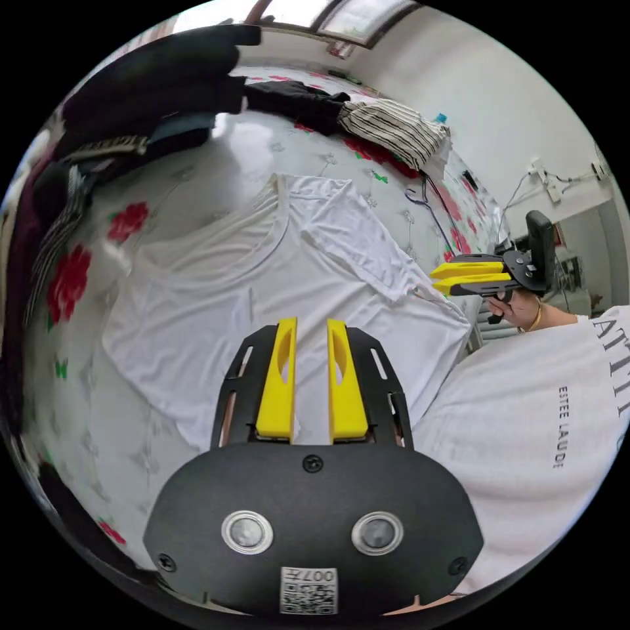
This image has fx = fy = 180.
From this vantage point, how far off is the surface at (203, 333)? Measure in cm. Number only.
19.0
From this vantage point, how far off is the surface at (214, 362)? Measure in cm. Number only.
18.8
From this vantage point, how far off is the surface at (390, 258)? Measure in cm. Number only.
30.3
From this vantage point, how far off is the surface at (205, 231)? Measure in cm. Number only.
20.7
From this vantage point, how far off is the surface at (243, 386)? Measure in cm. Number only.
7.4
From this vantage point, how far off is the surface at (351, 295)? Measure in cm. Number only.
26.1
